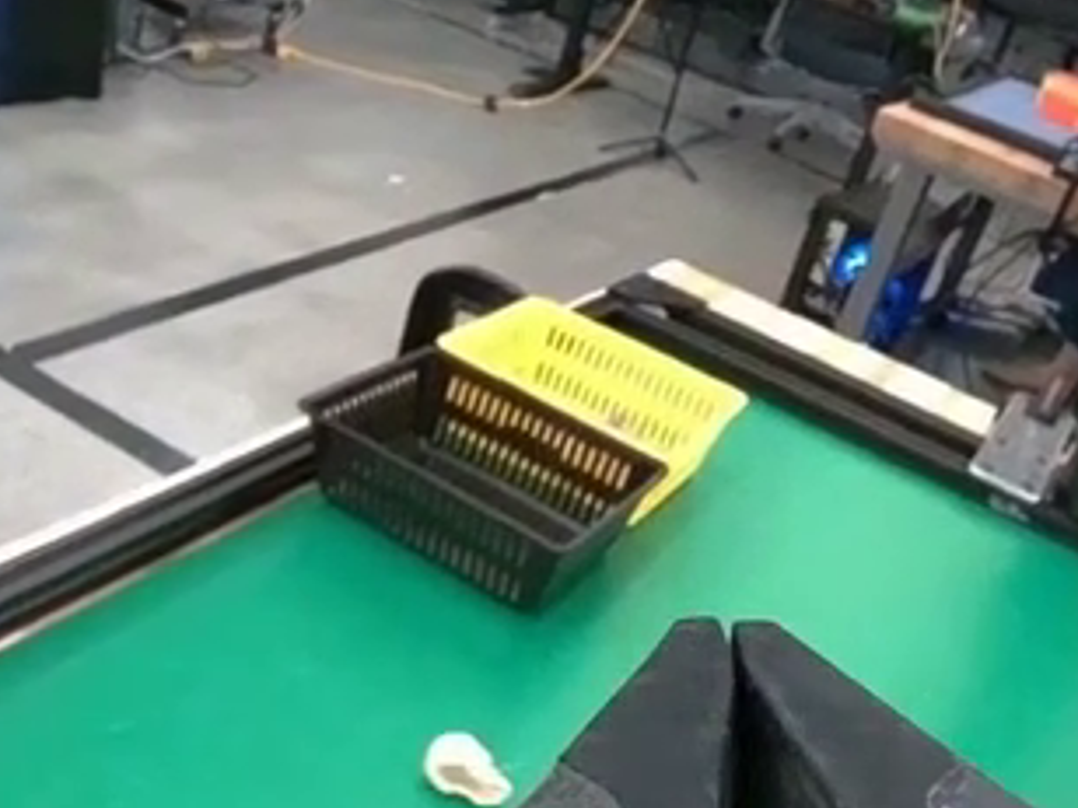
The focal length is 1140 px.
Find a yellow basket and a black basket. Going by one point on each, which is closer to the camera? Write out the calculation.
Yellow basket: at (537, 344), depth ≈ 68.9 cm
Black basket: at (428, 431), depth ≈ 62.2 cm
Depths: 62.2 < 68.9
Closer: black basket
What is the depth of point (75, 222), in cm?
242.1
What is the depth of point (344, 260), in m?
2.643
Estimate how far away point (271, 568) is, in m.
0.502
